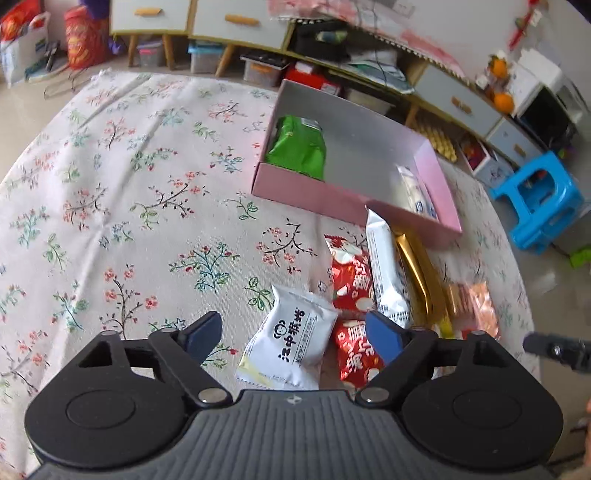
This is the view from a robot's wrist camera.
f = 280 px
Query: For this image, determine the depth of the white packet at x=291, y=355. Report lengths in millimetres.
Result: Depth: 186mm.
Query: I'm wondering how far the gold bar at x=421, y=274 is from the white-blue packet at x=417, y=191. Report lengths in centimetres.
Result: Straight line: 13.9cm.
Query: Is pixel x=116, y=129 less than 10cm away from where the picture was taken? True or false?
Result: False.
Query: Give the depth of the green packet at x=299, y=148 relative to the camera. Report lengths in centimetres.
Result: The green packet at x=299, y=148 sits about 23.9cm away.
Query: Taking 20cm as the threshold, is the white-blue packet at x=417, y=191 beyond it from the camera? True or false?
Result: True.
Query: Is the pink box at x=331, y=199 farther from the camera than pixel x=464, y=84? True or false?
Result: False.
